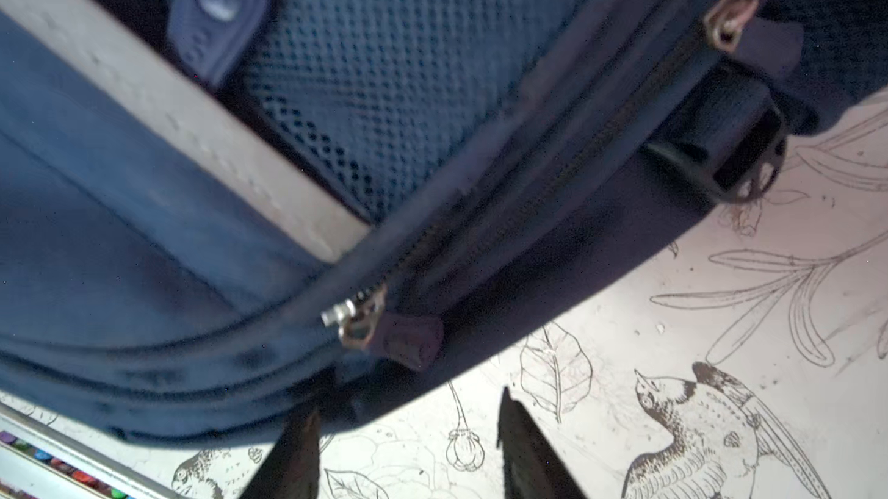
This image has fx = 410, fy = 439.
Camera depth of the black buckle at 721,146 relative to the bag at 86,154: farther.
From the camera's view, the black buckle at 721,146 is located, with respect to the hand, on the right.
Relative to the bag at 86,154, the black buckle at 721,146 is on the right in the image.
